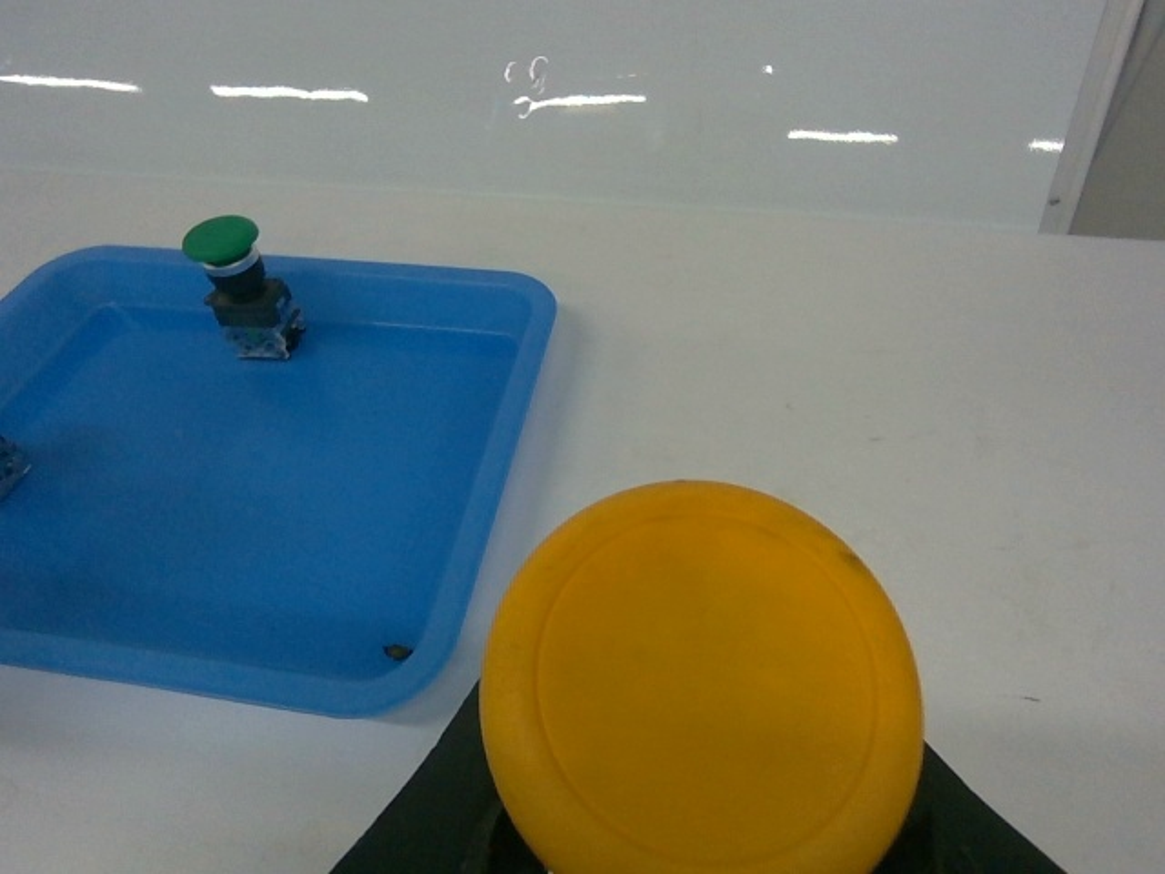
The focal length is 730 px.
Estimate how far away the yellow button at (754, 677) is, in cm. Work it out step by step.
True size: about 3.9 cm
Edge pixels: (481, 677), (918, 677)
Size in pixels = 918 - 481 = 437 px
Distance from the camera = focal length * true size / size in pixels = 730 * 3.9 / 437 = 6.5 cm
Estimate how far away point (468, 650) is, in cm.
30.4
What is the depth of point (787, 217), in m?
0.51
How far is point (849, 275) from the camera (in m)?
0.47
